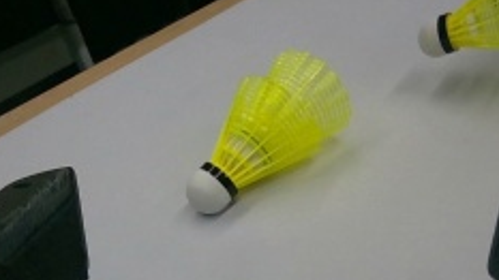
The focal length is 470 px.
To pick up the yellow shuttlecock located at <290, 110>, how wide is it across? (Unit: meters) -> Somewhere near 0.051 m.
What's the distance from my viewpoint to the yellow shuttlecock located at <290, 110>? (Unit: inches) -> I'd estimate 10.5 in.
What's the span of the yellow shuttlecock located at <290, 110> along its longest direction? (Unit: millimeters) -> around 104 mm
